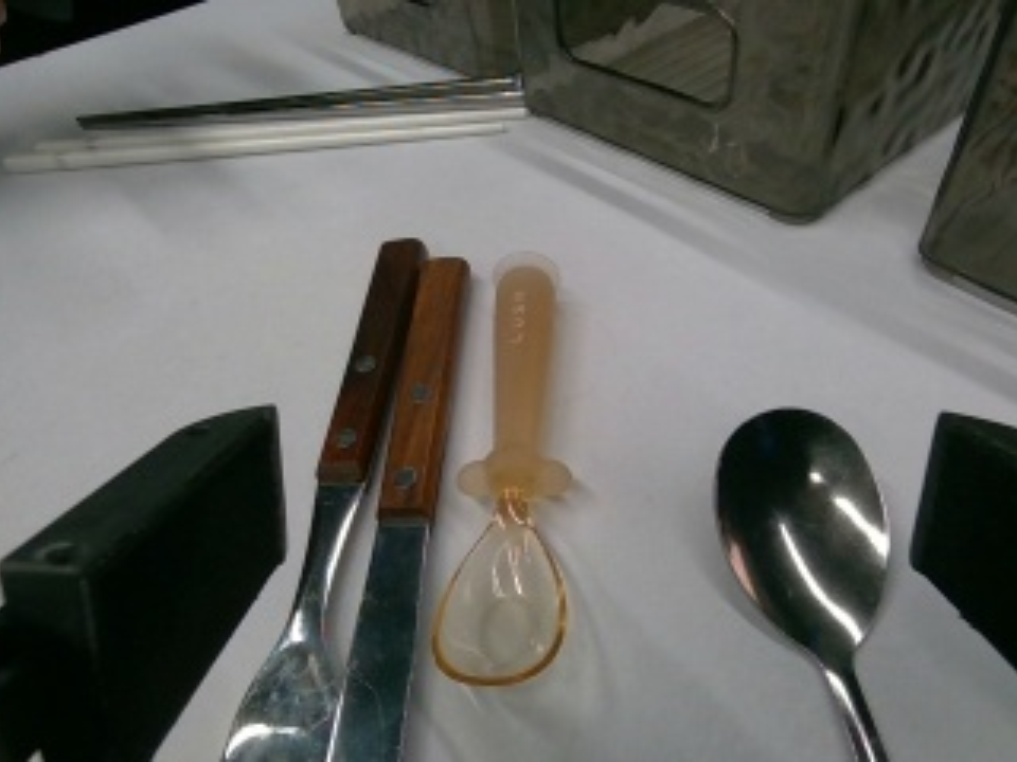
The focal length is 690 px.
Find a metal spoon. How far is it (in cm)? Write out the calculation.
Pixel: (802, 512)
Endpoints: (764, 609), (886, 563)
Size in the image = √((886 - 764)² + (609 - 563)²) = 130 px
Actual size ≈ 2.6 cm
Distance = focal length × actual size / size in the image = 690 × 2.6 / 130 = 13.8 cm
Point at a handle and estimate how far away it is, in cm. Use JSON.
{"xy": [411, 468], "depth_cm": 16.8}
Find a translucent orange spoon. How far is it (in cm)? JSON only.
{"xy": [500, 608], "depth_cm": 14.7}
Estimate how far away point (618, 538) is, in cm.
15.7
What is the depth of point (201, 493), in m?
0.073
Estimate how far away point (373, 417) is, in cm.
18.2
